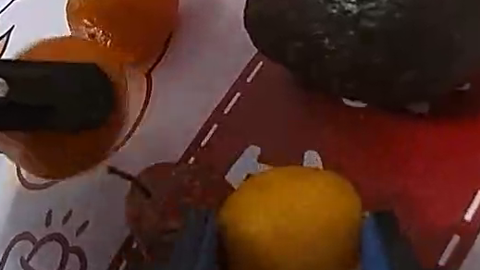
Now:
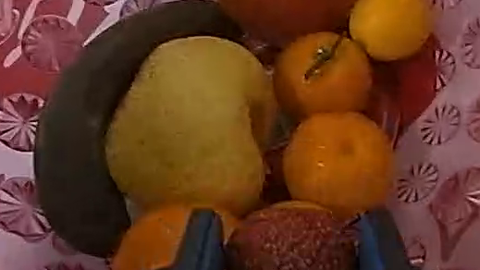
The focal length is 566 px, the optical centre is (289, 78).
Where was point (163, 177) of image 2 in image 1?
out of view
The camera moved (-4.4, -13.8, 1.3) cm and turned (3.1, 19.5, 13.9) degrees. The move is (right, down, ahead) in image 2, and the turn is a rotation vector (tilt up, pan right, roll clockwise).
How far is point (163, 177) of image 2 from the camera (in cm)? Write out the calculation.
Match in image 1: out of view, so can't triangulate
Depth by eye ≈ 17.6 cm
